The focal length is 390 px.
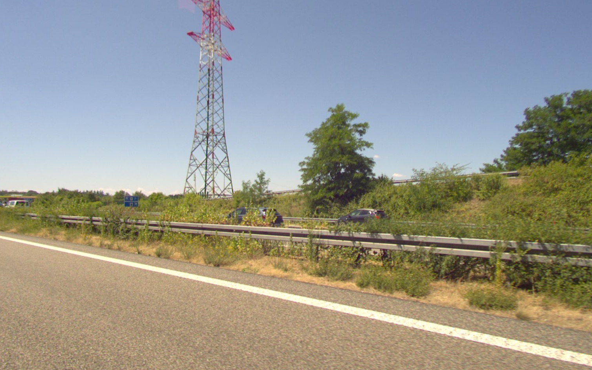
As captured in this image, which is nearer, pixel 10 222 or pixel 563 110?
pixel 10 222

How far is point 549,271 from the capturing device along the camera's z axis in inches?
242

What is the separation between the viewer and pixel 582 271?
5909 mm

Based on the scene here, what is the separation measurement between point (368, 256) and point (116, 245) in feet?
29.5

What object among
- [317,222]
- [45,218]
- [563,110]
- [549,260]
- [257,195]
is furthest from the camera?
[257,195]

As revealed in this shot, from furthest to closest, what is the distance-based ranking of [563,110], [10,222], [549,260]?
[563,110], [10,222], [549,260]

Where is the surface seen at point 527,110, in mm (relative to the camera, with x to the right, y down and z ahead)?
(23572, -7370, 41678)

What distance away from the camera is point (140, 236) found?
12.7 m

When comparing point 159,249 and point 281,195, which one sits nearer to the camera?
point 159,249

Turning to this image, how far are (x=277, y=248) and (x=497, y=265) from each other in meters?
4.80

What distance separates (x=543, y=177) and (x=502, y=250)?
28.9 metres

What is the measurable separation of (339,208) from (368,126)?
338 inches

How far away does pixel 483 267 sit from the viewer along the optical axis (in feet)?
23.6

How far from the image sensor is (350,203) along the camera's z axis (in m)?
39.1

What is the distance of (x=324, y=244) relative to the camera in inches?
340

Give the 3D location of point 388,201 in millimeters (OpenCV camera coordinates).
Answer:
(8532, 1469, 36658)

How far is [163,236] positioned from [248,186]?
40.9 meters

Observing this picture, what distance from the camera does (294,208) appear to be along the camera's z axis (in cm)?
4691

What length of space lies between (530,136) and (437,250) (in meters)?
41.0

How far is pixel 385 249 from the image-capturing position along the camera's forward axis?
773 cm

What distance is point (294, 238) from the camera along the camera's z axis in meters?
9.09

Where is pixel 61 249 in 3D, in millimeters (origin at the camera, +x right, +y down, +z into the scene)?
(-7433, 1992, 12001)

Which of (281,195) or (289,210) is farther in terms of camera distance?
(281,195)
